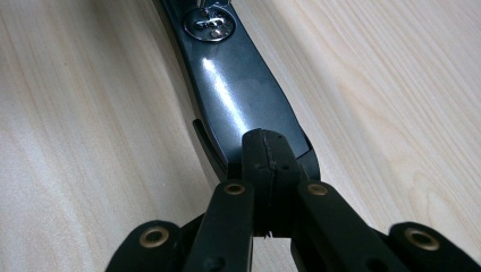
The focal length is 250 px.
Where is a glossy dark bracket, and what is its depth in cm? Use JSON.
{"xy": [237, 98], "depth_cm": 12.2}
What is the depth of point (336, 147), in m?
0.15
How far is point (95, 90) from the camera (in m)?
0.12
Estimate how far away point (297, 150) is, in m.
0.12
